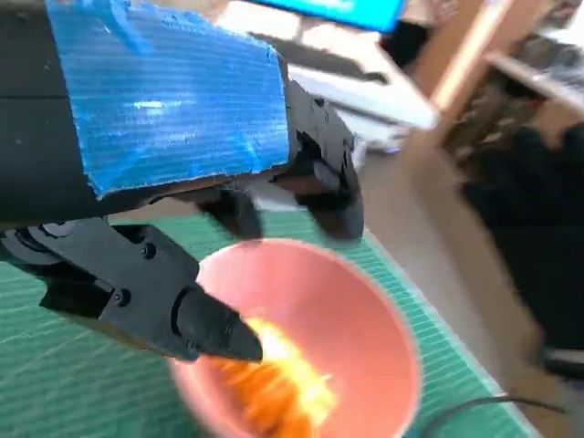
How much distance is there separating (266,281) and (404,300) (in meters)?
0.226

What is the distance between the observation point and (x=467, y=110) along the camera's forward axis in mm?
3060

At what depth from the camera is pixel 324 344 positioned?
0.360 metres

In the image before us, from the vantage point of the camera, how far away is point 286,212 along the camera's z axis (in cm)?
55.9

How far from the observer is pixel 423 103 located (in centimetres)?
125.4

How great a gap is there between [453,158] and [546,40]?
103.9 centimetres

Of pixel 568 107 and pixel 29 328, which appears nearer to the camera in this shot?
pixel 29 328

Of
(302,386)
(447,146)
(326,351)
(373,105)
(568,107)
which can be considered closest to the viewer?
(302,386)

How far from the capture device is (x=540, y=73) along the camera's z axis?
2614 millimetres

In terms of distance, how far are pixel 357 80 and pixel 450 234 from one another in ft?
4.574

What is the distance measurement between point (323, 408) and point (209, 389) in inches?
3.29

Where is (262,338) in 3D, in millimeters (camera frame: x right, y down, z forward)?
(-22, 92, 282)

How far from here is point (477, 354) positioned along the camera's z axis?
149.1cm

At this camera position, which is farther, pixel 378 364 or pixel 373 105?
pixel 373 105

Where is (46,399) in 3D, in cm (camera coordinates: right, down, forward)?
(-18.3, 13.3, 26.6)

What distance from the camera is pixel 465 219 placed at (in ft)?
8.005

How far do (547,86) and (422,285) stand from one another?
1.823 meters

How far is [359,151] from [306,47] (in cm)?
40.7

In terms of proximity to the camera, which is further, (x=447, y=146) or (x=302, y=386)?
(x=447, y=146)

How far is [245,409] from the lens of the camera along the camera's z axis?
263mm

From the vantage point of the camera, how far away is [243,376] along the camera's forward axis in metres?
0.269

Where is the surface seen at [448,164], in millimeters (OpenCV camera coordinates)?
(1395, -501, 3153)

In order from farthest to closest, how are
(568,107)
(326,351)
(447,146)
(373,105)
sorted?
(447,146) → (568,107) → (373,105) → (326,351)
